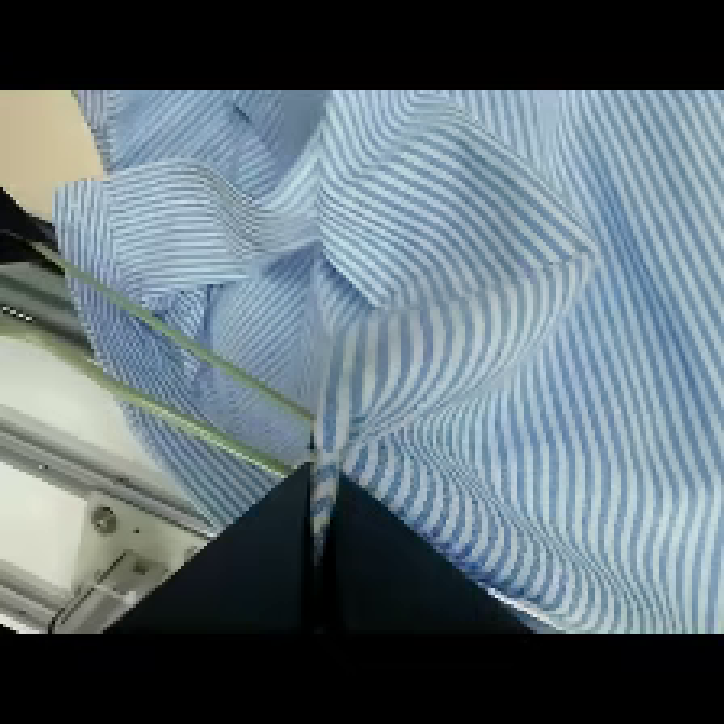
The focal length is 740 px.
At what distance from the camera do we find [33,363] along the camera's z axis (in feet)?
1.714

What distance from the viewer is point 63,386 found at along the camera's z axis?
52.2cm

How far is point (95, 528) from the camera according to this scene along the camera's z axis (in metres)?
0.562

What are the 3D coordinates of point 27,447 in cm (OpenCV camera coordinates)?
(-21.2, 3.4, 54.8)

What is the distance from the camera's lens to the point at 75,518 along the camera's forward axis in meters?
0.567

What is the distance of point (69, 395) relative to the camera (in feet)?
1.725

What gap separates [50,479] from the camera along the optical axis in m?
0.557

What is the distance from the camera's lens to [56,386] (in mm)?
523

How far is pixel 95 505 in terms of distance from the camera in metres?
0.555

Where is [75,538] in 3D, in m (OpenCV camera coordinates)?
(-0.184, 0.105, 0.575)

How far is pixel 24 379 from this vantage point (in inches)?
20.71

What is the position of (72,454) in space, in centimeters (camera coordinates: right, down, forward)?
(-17.7, 3.8, 54.3)
